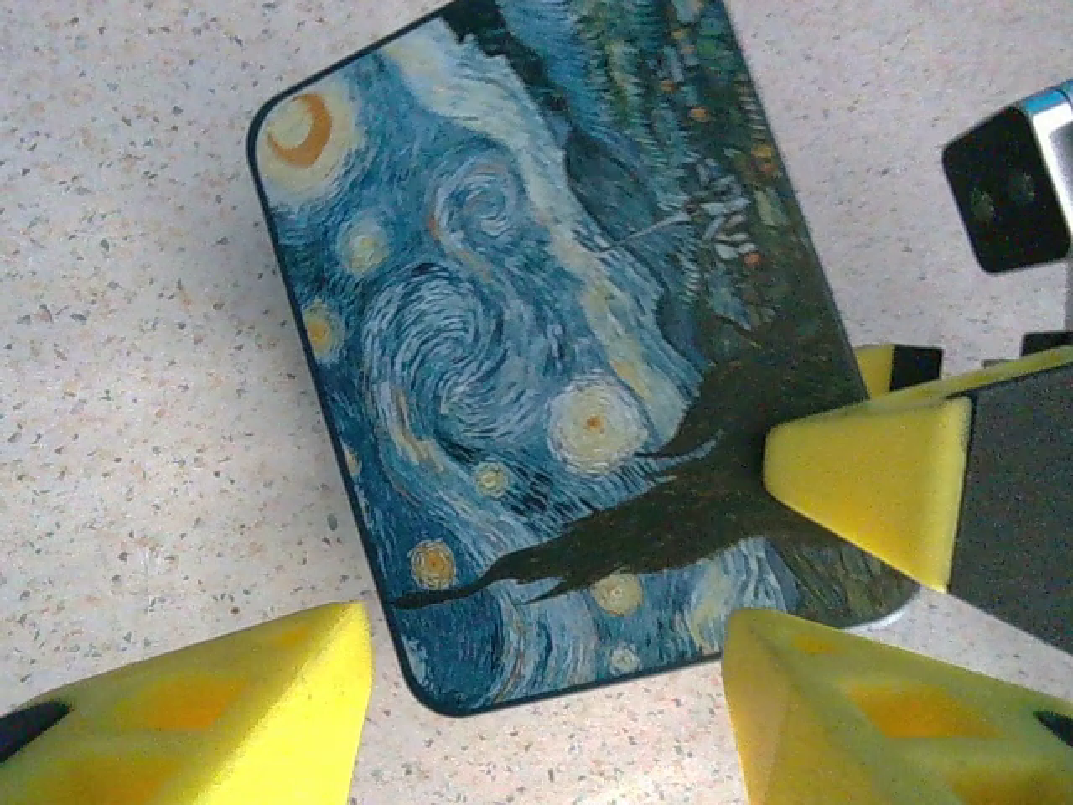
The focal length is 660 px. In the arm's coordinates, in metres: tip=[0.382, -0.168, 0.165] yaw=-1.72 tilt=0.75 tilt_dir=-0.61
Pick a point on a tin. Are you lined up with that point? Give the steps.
Tin: pixel (503, 336)
Going straight down, the gripper lands at: (428, 590)
Offset right in the image ≈ 0.013 m
Offset up in the image ≈ 0.063 m
Image right, in the arm's axes = (cos(yaw), sin(yaw)) = (cos(-1.72), sin(-1.72)) = (-0.149, -0.989)
Image up, in the arm's axes = (-sin(yaw), cos(yaw)) = (0.989, -0.149)
Move = offset right × image right + offset up × image up = 0.013 × (-0.149, -0.989) + 0.063 × (0.989, -0.149) = (0.060, -0.022) m
New position = tip + move = (0.382, -0.168) + (0.060, -0.022) = (0.442, -0.190) m
Length of the move = √(0.060² + (-0.022)²) = 0.064 m
Lined up (within 0.02 m)? 0.064 ≥ 0.02, so no
